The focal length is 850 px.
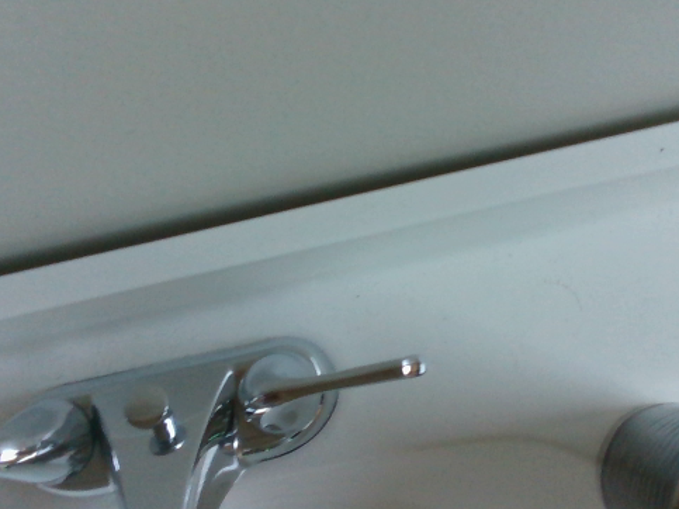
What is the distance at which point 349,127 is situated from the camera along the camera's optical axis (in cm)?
29.7

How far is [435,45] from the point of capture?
25.2cm

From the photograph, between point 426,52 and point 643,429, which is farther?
point 643,429

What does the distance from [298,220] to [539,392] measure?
0.135 metres

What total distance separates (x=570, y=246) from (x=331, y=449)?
5.55 inches

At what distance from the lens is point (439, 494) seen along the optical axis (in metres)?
0.375

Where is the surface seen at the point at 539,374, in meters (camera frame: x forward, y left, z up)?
(0.378, -0.089, -0.054)

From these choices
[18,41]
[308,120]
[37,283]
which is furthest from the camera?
[37,283]

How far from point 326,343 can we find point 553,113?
5.70 inches

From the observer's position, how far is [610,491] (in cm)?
33.6

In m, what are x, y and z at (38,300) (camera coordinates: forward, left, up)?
(0.341, 0.117, -0.018)

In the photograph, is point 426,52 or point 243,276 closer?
point 426,52

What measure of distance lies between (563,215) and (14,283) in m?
0.232

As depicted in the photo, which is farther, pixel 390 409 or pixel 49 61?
pixel 390 409

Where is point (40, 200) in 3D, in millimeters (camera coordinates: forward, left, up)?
(310, 107, 19)

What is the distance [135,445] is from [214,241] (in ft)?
0.283

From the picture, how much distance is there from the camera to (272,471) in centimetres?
38.2

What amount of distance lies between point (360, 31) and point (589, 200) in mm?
173

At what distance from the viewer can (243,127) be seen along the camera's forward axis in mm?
284

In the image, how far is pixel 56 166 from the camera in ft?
0.941

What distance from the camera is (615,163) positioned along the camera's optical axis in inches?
12.98

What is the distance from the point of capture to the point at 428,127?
310 millimetres

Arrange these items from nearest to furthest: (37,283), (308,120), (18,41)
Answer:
(18,41) → (308,120) → (37,283)
